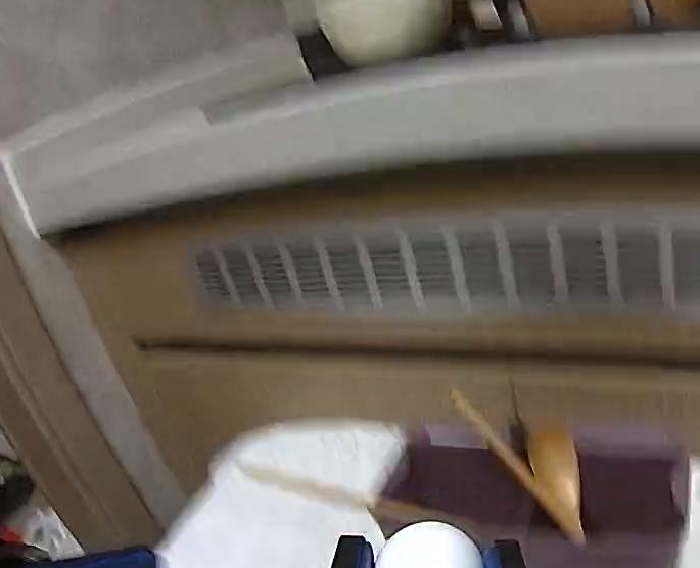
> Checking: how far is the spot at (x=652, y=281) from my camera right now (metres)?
0.382 metres
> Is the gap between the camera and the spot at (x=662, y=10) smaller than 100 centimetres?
Yes
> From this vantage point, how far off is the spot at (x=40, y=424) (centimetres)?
65.0 centimetres
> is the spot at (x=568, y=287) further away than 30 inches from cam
No
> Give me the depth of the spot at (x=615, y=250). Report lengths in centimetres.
38.7 centimetres
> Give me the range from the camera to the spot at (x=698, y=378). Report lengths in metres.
0.397 metres
